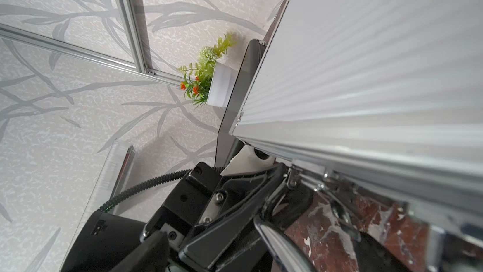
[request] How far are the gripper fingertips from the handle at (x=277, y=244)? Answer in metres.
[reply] 0.009 m
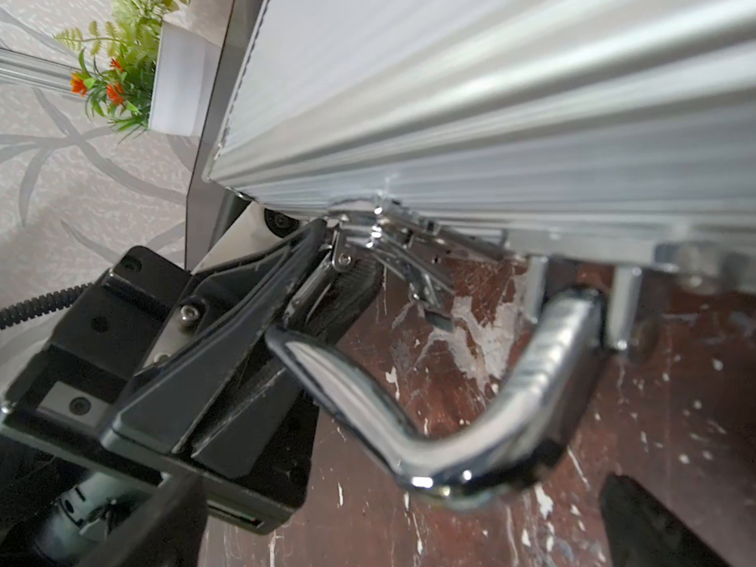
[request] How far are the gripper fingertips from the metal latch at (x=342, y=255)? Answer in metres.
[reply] 0.062 m
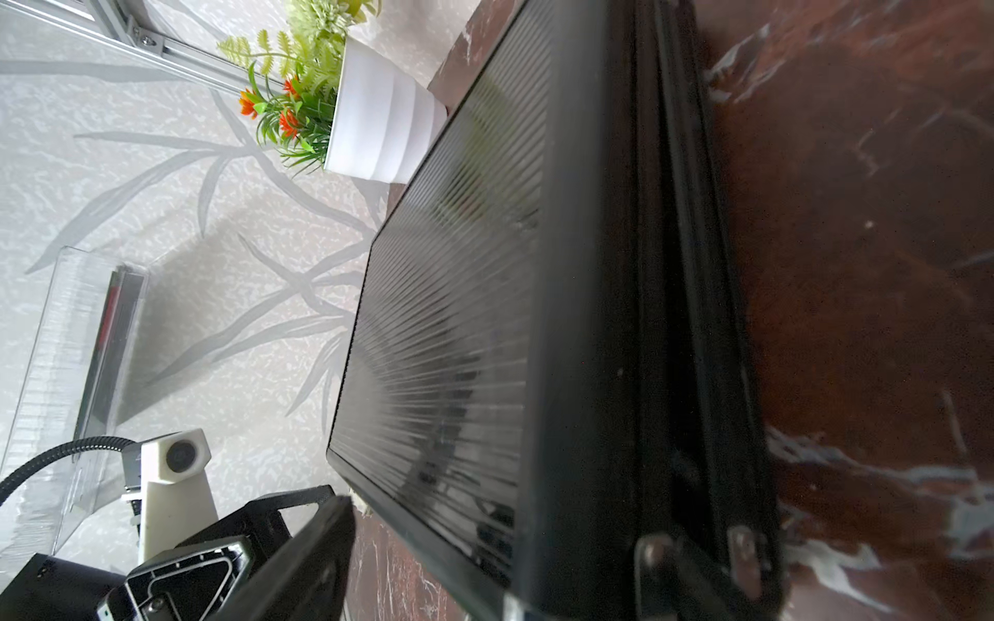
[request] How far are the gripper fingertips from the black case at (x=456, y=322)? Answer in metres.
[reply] 0.070 m
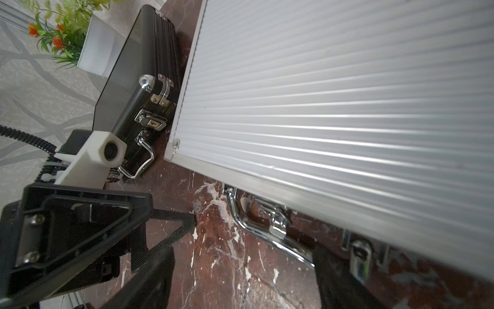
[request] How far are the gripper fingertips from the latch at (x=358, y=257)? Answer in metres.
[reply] 0.070 m
